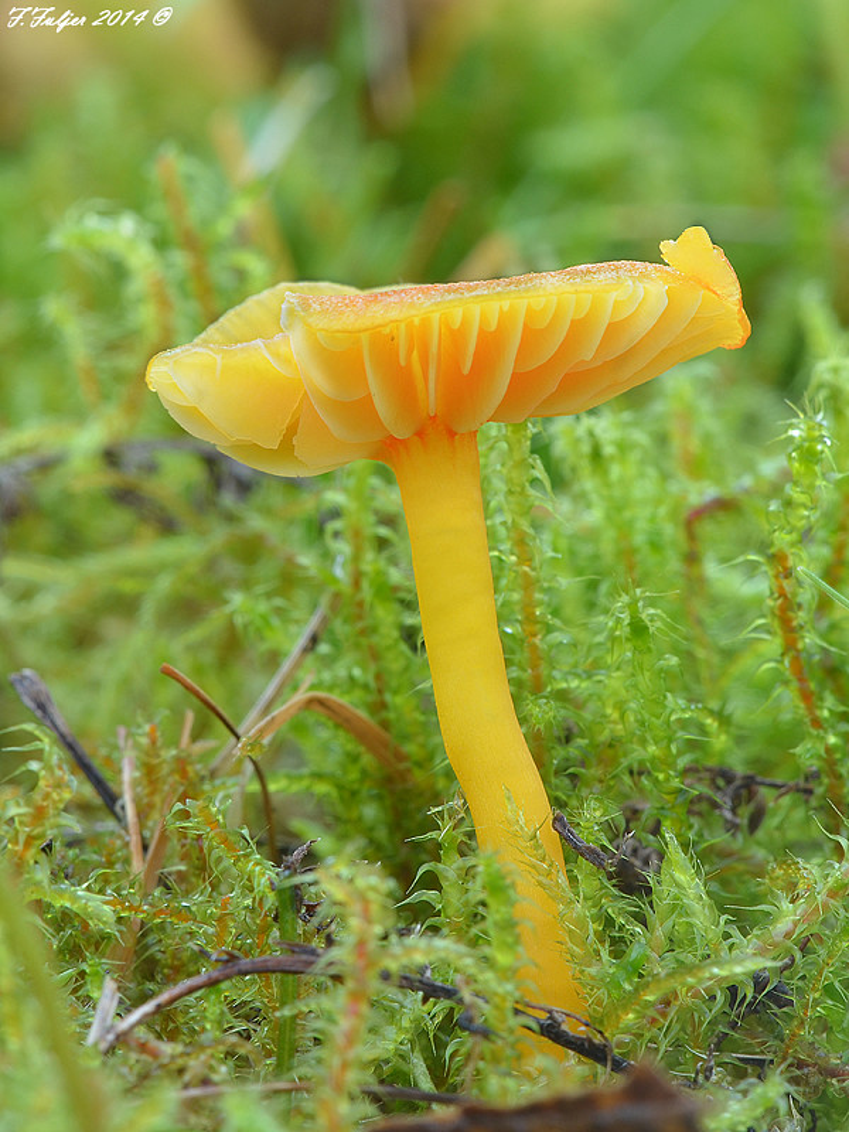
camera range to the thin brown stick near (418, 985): 95 mm.
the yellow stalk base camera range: 107 mm.
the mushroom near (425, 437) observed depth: 106 mm.
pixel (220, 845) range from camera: 108 mm.
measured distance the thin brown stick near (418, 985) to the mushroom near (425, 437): 37 mm.
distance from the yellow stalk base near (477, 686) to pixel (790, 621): 29 mm.
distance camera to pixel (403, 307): 92 mm.
